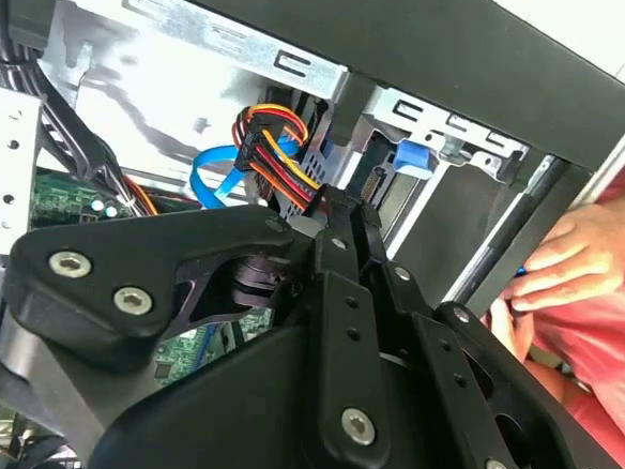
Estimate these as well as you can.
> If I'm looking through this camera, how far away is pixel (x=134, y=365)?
Roughly 6.8 cm.
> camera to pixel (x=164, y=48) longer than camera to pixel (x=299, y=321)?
Yes.
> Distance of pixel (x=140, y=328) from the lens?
Roughly 6.6 cm.
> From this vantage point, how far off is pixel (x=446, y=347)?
Roughly 9.3 cm.
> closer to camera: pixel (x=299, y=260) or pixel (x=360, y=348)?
Pixel (x=360, y=348).
